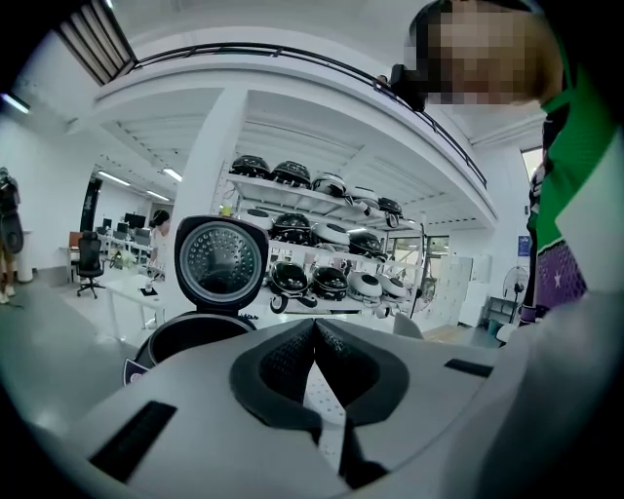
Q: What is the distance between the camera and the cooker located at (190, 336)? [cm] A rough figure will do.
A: 30 centimetres
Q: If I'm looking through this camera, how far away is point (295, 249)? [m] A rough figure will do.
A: 1.07 metres
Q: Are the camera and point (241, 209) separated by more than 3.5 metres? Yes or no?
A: no
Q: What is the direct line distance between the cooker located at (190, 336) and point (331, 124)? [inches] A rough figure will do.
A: 71 inches
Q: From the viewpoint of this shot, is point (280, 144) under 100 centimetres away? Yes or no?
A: no
